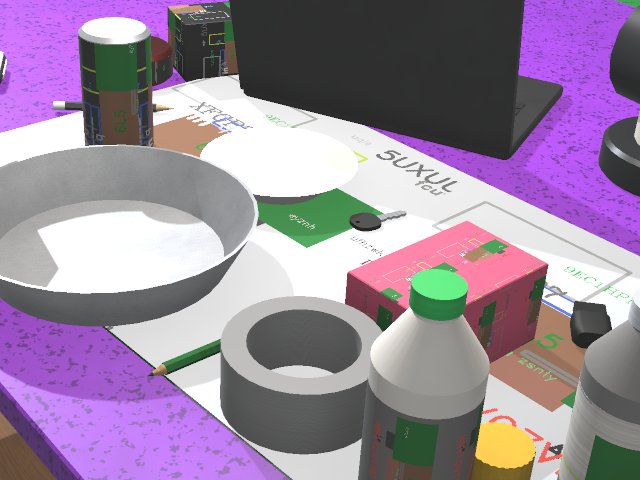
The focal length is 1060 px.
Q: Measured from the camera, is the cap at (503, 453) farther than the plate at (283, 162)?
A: no
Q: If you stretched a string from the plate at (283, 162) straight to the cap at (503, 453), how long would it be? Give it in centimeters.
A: around 45.3 cm
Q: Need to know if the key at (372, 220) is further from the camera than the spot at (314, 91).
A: no
